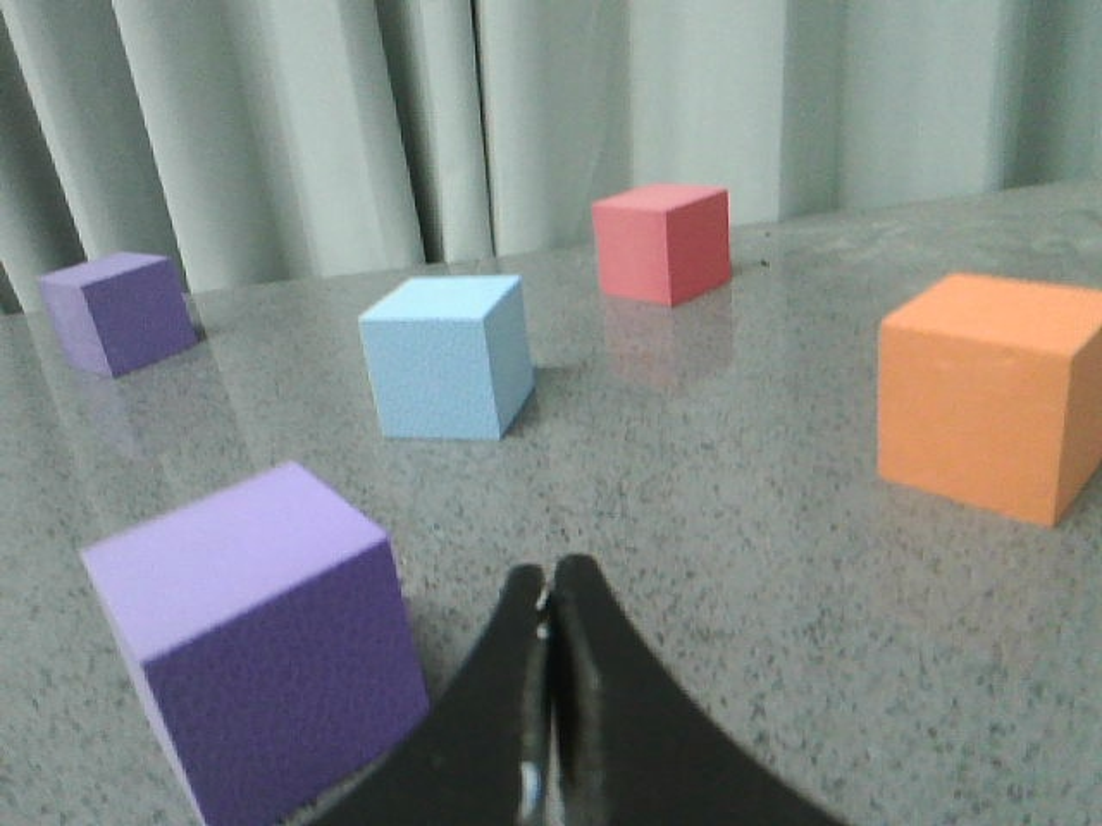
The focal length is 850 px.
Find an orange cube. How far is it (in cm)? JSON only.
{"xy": [989, 419], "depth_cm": 28.0}
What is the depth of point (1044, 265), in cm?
50.9
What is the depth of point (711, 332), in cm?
47.6
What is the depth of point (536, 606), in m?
0.098
